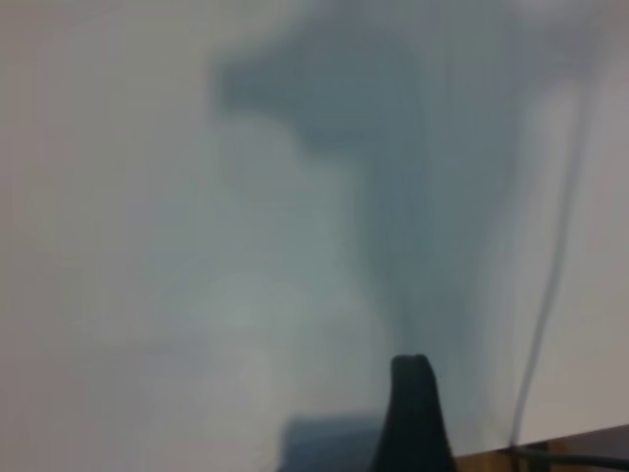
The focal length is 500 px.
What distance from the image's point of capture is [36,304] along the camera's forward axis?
0.942 feet

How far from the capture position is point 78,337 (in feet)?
0.946

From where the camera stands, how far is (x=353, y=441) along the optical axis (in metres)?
0.296

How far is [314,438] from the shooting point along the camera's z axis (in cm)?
29.5

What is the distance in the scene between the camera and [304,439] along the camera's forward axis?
11.60 inches

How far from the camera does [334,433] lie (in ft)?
0.970

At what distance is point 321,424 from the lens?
0.295m

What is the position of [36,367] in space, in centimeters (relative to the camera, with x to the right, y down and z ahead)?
(-15.9, 8.0, 28.8)

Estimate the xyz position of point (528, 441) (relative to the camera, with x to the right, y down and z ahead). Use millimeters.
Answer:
(125, 128, 303)

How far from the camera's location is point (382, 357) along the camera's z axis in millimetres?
298

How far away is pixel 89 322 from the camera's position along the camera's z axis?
0.947 ft
